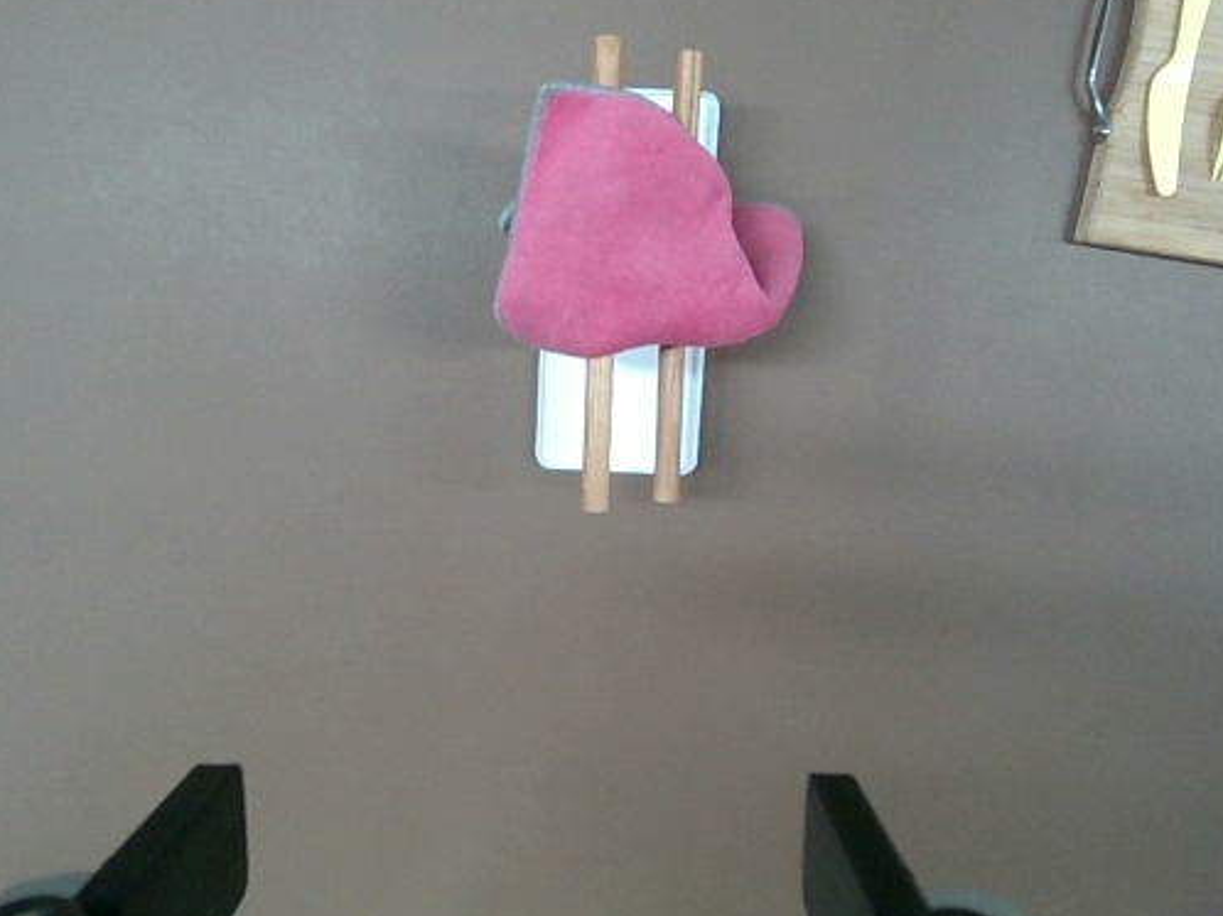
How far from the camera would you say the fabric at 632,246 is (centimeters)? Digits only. 47.6
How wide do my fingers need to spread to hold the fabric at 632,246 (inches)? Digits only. 4.4
